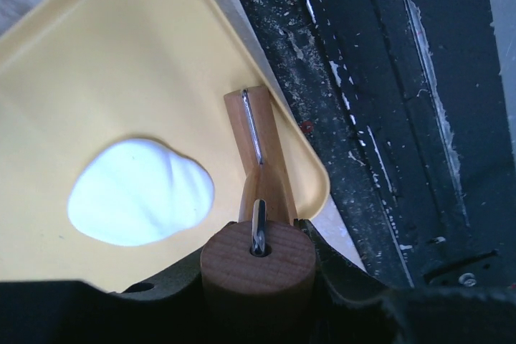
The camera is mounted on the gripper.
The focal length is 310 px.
In standard pixel coordinates, does the wooden rolling pin have a smaller x-coordinate than the dumpling wrapper?
no
If this photo were turned upside down, would the wooden rolling pin show up to the right or left of the dumpling wrapper?
left
Which vertical edge of the frame is the closest one to the yellow tray @ x=86, y=64, right or left?
left
